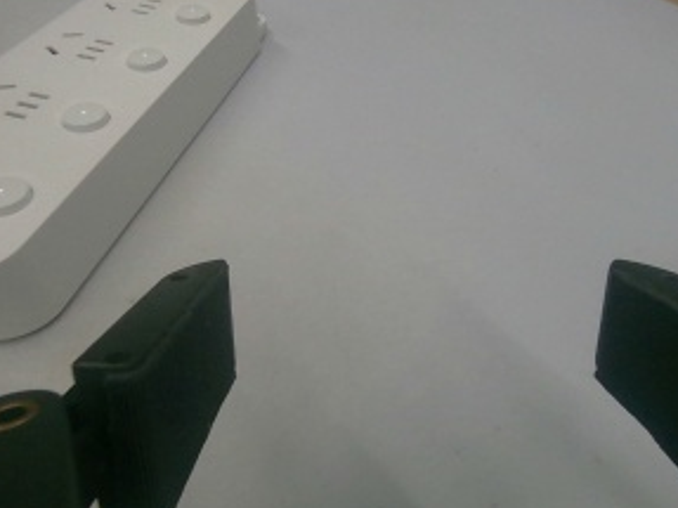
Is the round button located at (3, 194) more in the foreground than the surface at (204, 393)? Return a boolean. false
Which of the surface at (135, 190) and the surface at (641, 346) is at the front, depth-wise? the surface at (641, 346)
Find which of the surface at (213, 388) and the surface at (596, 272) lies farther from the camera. the surface at (596, 272)
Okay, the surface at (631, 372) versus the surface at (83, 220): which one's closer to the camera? the surface at (631, 372)
